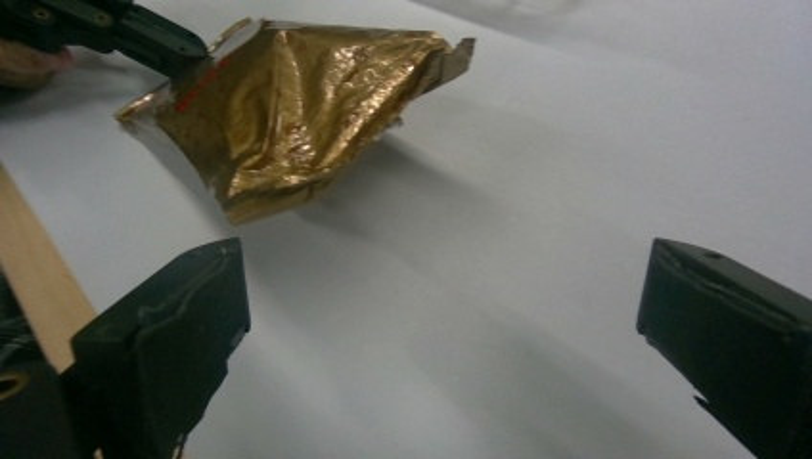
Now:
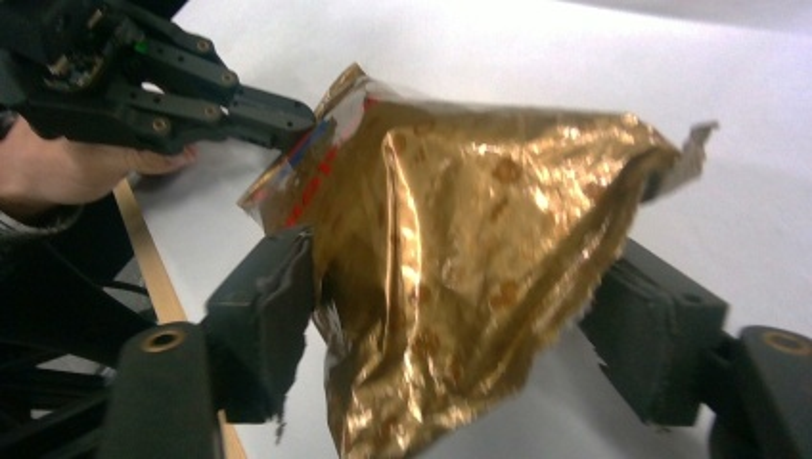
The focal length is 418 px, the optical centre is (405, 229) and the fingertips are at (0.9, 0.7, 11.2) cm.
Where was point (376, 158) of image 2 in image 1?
[268, 47]
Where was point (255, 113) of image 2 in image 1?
[149, 31]
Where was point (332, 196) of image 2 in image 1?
[226, 76]
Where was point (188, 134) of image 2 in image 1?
[72, 34]
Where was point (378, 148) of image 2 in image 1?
[270, 40]
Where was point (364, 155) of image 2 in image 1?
[258, 46]
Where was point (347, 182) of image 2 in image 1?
[243, 63]
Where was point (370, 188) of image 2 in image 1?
[262, 64]
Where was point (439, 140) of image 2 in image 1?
[317, 38]
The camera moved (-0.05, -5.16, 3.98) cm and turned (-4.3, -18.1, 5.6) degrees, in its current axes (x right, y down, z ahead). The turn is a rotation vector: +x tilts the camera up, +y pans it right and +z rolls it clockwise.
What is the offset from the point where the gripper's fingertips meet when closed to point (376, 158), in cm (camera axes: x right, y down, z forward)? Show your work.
In image 1: (268, 47)
Lens distortion: small
With the camera's turn undone = (268, 47) rotated by (4.3, 18.1, -5.6) degrees = (384, 28)
Parallax in y = 28 - 158 = -130 px
Pixels from centre = 28 - 229 = -201 px
Depth = (focal length · move down - pixels from centre · move ahead) / parallax = (418 · (-5.16) - (-201) · 3.98) / (-130) = (-2156.88 - (-799.98)) / (-130) = -1356.9 / (-130) = 10.4 cm
Right of the camera = (x - centre x) · depth / focal length = (376 - 405) · 10.4 / 418 = -0.7 cm
Down from the camera = (y - centre y) · depth / focal length = (158 - 229) · 10.4 / 418 = -1.8 cm
Offset = (right, down, depth) - fingertips = (-0.7, -1.8, 10.4) - (0.9, 0.7, 11.2) = (-1.6, -2.5, -0.8) cm
Would the fingertips close on that exact spot? no
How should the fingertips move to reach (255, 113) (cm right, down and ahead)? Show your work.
In image 1: (149, 31)
Lens distortion: small
With the camera's turn undone = (149, 31) rotated by (4.3, 18.1, -5.6) degrees = (283, 38)
Parallax in y = 38 - 113 = -75 px
Pixels from centre = 38 - 229 = -191 px
Depth = (focal length · move down - pixels from centre · move ahead) / parallax = (418 · (-5.16) - (-191) · 3.98) / (-75) = (-2156.88 - (-760.18)) / (-75) = -1396.7 / (-75) = 18.6 cm
Right of the camera = (x - centre x) · depth / focal length = (255 - 405) · 18.6 / 418 = -6.7 cm
Down from the camera = (y - centre y) · depth / focal length = (113 - 229) · 18.6 / 418 = -5.2 cm
Offset = (right, down, depth) - fingertips = (-6.7, -5.2, 18.6) - (0.9, 0.7, 11.2) = (-7.6, -5.9, 7.4) cm
Would the fingertips close on that exact spot? no
